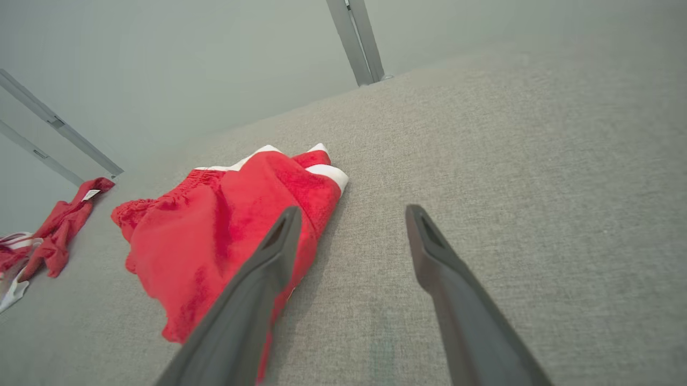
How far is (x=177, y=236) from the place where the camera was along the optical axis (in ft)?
0.594

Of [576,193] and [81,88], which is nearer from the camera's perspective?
[576,193]

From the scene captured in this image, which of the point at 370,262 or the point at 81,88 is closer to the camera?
the point at 370,262

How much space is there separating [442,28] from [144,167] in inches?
25.63

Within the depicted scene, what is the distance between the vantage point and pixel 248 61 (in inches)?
24.82

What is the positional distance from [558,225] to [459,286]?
0.111 m

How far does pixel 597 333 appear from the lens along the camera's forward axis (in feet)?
0.357

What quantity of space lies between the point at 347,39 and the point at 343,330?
597 millimetres

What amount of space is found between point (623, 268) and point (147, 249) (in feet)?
0.906

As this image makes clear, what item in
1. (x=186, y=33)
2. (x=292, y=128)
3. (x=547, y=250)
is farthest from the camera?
(x=186, y=33)

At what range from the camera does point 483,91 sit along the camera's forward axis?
242 mm

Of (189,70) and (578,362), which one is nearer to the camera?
(578,362)

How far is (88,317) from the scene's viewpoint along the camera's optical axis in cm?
25.0

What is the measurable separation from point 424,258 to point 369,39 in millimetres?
611

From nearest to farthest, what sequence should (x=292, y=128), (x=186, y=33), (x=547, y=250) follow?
(x=547, y=250), (x=292, y=128), (x=186, y=33)

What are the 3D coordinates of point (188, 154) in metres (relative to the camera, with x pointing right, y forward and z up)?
(-0.252, 0.428, 0.062)

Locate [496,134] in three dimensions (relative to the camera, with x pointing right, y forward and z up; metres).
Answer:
(0.116, 0.199, 0.044)

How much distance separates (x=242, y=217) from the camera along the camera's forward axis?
0.189 meters

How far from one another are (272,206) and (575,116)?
0.225 metres

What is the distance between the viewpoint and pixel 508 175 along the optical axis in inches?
6.77

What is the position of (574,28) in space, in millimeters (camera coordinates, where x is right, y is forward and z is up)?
(245, 266, 174)

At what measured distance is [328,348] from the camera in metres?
0.147

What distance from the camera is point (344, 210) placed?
20.5 centimetres
